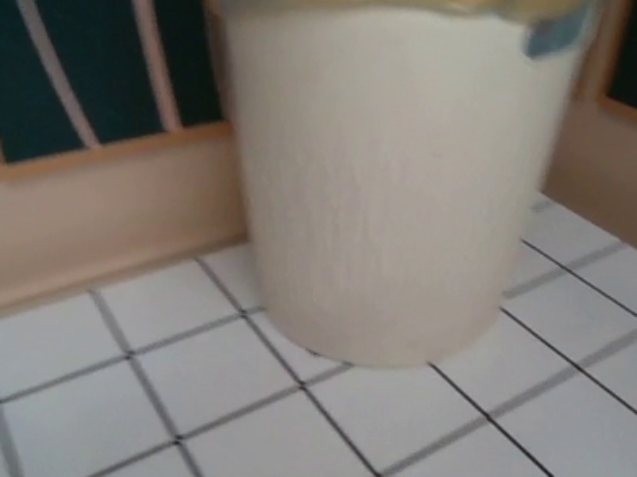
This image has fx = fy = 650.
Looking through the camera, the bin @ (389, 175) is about 40.8cm away.
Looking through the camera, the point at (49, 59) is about 52.3cm away.
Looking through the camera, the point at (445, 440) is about 44.3cm away.
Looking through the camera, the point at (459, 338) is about 50.6cm away.
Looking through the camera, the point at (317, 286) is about 48.7cm away.
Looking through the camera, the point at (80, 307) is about 56.5cm away.
